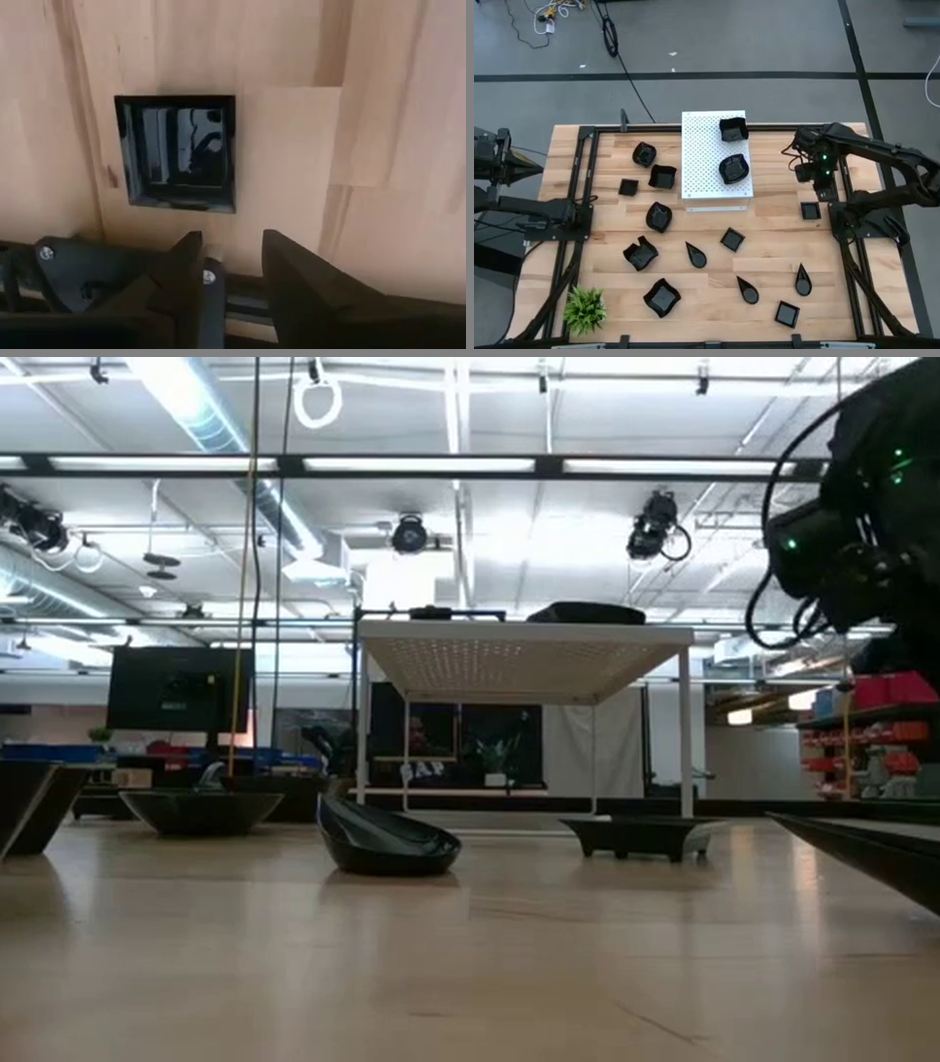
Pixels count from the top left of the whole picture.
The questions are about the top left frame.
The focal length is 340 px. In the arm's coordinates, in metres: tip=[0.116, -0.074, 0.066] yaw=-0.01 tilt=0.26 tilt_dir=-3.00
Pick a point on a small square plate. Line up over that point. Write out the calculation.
Small square plate: pixel (176, 153)
Spot straight below the gripper: (259, 166)
Offset right in the image ≈ -0.041 m
Offset up in the image ≈ 0.009 m
Image right, in the arm's axes = (cos(yaw), sin(yaw)) = (cos(-0.01), sin(-0.01)) = (1.000, -0.010)
Image up, in the arm's axes = (-sin(yaw), cos(yaw)) = (0.010, 1.000)
Move = offset right * image right + offset up * image up = -0.041 * (1.000, -0.010) + 0.009 * (0.010, 1.000) = (-0.041, 0.009) m
Target = tip + move = (0.116, -0.074) + (-0.041, 0.009) = (0.075, -0.065) m
Distance to move = sqrt((-0.041)^2 + 0.009^2) = 0.042 m
Lined up to begin with (within 0.02 m)? 0.042 >= 0.02, so no
